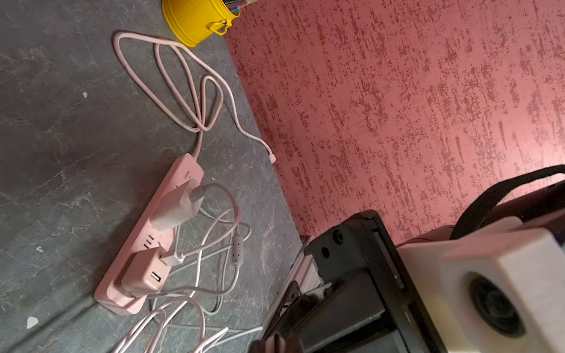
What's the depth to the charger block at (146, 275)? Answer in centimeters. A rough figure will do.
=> 27cm.
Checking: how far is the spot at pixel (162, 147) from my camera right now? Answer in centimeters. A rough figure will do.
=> 44cm.
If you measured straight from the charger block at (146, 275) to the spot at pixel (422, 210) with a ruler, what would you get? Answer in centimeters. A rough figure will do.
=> 71cm.
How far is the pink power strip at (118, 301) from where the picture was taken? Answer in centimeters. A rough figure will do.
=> 28cm.
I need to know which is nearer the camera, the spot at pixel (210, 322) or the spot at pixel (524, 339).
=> The spot at pixel (524, 339).
